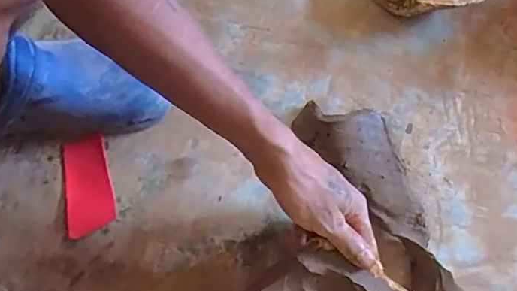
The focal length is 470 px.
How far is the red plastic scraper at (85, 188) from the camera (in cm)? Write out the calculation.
Edges: (83, 139), (92, 232)
Physical size ~ 10.1 cm
Size in the image = sqrt((92 - 83)**2 + (232 - 139)**2) = 93 px
Depth = focal length * physical size / size in the image = 470 * 10.1 / 93 = 51.0 cm
